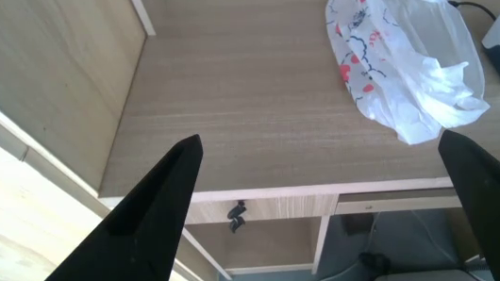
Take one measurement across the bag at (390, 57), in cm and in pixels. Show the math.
Actual size ≈ 21.8 cm
Edge pixels: (342, 74), (469, 32)
Apparent size = √((469 − 342)² + (74 − 32)²) = 134 px
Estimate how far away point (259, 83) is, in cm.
49.2
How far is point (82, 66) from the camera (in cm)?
37.0
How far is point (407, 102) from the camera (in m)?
0.392
